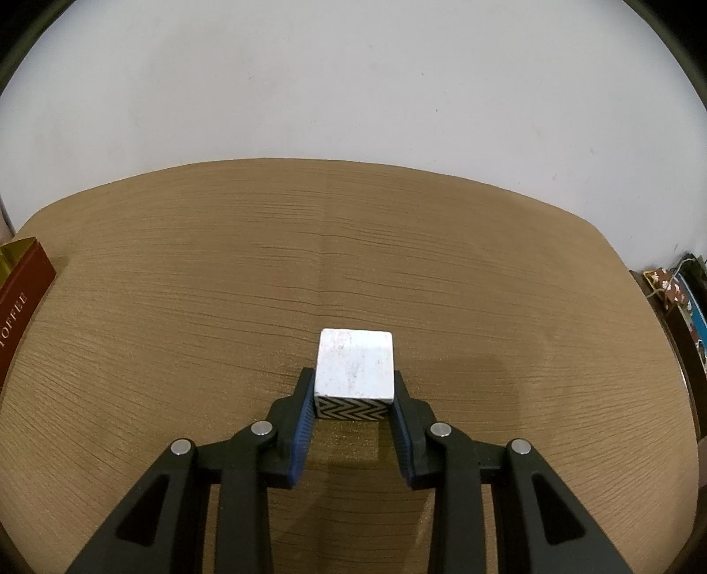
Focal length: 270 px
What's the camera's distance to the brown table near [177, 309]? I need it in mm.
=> 151
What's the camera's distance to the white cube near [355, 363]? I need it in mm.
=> 106
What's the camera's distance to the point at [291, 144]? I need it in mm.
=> 300
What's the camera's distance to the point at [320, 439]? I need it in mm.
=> 117
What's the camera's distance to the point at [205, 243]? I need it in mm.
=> 192
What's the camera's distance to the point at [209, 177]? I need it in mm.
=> 272
